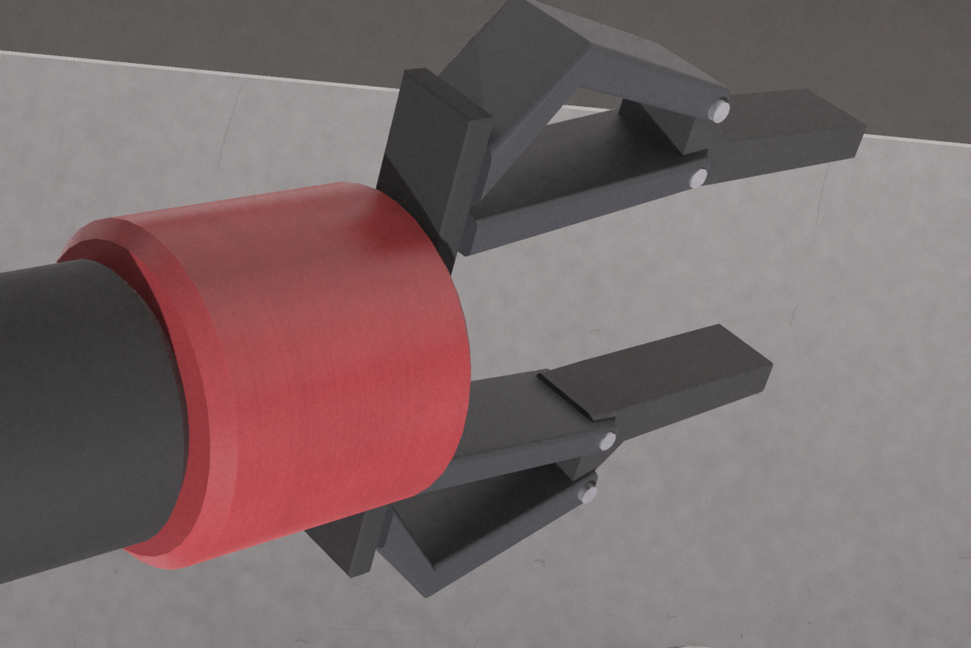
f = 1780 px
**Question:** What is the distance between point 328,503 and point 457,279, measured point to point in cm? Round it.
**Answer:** 37 cm.

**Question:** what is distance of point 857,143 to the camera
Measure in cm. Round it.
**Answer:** 40 cm.

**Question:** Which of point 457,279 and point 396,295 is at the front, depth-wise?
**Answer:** Point 396,295.

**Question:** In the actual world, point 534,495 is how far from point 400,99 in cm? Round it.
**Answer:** 11 cm.

